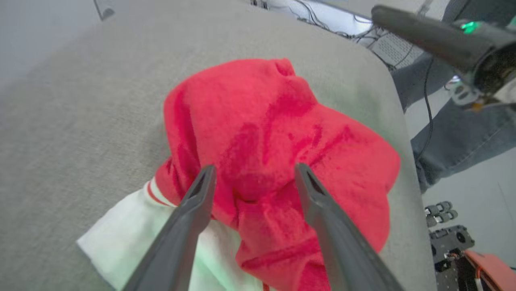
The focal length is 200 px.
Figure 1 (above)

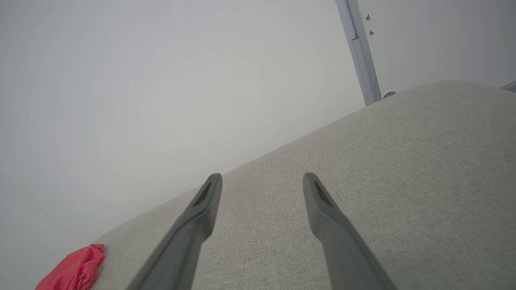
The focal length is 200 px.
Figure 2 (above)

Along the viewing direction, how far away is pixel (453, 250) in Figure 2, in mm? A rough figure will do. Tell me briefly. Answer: Pixel (453, 250) in Figure 2 is at a depth of 157 mm.
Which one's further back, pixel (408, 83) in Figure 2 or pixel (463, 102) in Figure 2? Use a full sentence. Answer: From the camera's viewpoint, the farther of pixel (408, 83) in Figure 2 and pixel (463, 102) in Figure 2 is pixel (408, 83) in Figure 2.
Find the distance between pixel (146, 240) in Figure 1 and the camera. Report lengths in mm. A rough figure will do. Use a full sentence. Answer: By my estimate, pixel (146, 240) in Figure 1 is 123 mm from the camera.
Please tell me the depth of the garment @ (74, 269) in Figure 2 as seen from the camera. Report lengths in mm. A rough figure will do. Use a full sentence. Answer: The photo places the garment @ (74, 269) in Figure 2 at a depth of 384 mm.
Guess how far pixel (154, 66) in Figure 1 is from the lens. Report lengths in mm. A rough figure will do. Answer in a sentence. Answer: The camera's distance to pixel (154, 66) in Figure 1 comes out to 218 mm.
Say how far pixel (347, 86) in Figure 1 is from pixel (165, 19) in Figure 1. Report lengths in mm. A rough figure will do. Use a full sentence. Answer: Pixel (347, 86) in Figure 1 and pixel (165, 19) in Figure 1 are 269 mm apart.
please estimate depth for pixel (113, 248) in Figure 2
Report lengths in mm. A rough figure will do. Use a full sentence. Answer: Relative to the camera, pixel (113, 248) in Figure 2 sits at a depth of 456 mm.
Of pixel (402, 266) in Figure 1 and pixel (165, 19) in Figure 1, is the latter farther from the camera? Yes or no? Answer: Yes.
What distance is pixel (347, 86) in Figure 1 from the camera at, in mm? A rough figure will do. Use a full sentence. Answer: Along the camera's viewing axis, pixel (347, 86) in Figure 1 is 262 mm out.
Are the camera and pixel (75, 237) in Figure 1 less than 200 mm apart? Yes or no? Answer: Yes.
